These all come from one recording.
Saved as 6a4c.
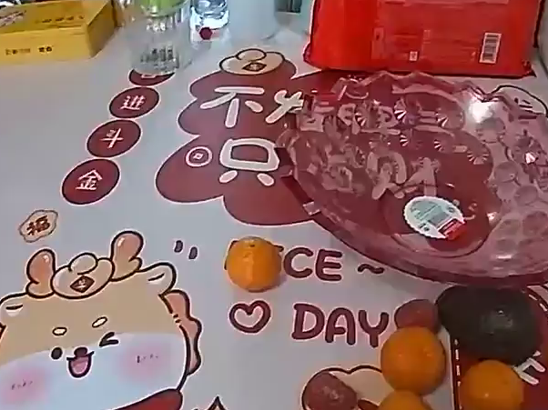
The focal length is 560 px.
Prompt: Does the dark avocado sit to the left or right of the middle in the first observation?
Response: right

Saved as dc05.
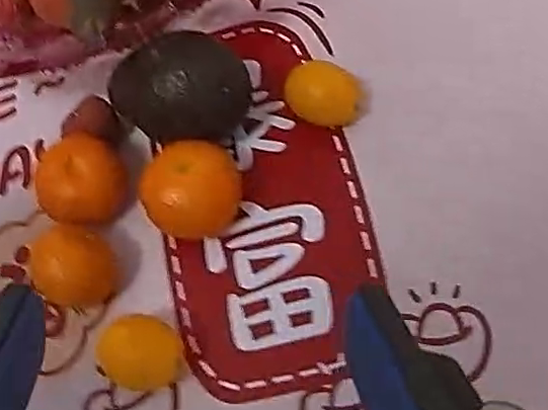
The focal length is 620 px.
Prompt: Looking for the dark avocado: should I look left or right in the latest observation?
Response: left

